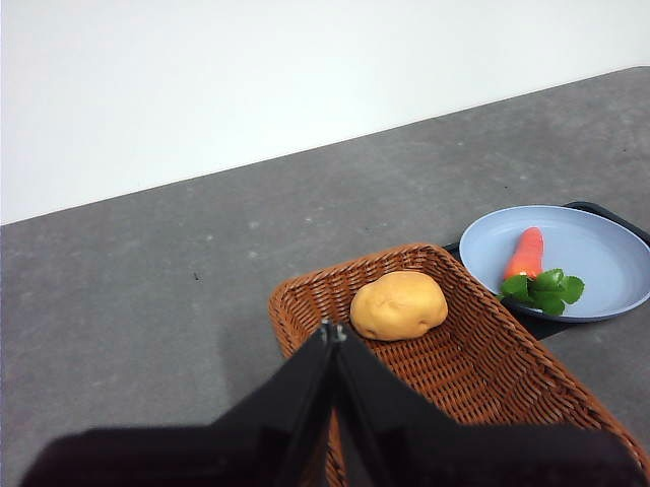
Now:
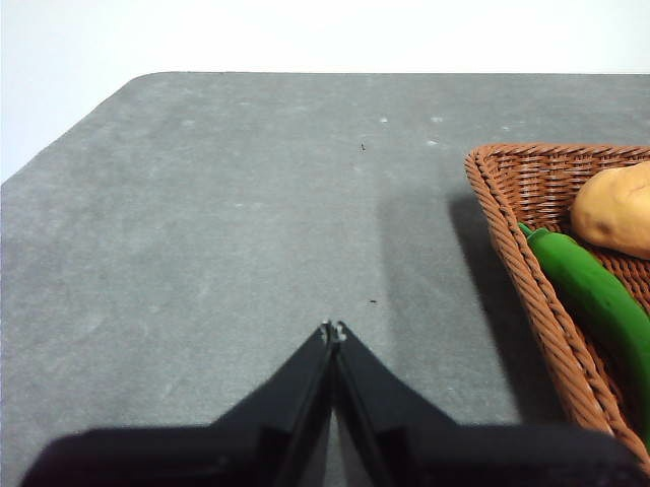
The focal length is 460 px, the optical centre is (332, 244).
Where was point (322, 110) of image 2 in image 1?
[152, 240]
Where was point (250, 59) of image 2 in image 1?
[69, 197]
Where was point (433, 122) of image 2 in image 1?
[251, 228]
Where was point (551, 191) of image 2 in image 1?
[339, 300]
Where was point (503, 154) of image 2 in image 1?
[296, 288]
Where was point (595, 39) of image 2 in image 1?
[363, 108]
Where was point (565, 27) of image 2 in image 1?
[337, 106]
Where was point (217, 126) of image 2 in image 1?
[56, 291]
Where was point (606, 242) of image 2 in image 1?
[375, 338]
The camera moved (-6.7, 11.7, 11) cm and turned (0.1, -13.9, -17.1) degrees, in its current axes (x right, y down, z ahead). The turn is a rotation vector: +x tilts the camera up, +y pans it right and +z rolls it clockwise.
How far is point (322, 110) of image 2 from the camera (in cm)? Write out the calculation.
Match in image 1: (152, 240)
Lens distortion: small
Corrected for the turn = (152, 240) rotated by (-0.1, 13.9, 17.1) degrees = (278, 207)
Disparity in y = 207 - 110 = 97 px
Pixels from centre = 207 - 244 = -37 px
Depth = (focal length × move down - pixels from centre × move ahead) / disparity = (460 × 11.7 - (-37) × 11) / 97 = (5382 - (-407)) / 97 = 5789 / 97 = 59.7 cm
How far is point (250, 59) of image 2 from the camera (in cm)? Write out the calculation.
Match in image 1: (69, 197)
Lens distortion: small
Corrected for the turn = (69, 197) rotated by (-0.1, 13.9, 17.1) degrees = (222, 150)
Disparity in y = 150 - 59 = 91 px
Pixels from centre = 150 - 244 = -94 px
Depth = (focal length × move down - pixels from centre × move ahead) / disparity = (460 × 11.7 - (-94) × 11) / 91 = (5382 - (-1034)) / 91 = 6416 / 91 = 70.5 cm
